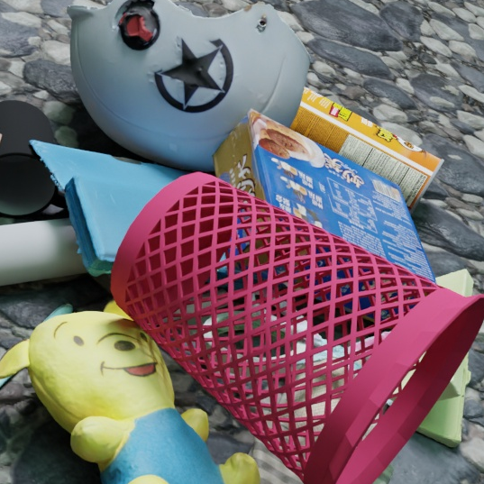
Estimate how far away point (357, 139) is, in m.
0.971
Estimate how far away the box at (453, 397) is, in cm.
80.3
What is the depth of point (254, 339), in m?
0.732
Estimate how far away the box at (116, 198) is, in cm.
77.4
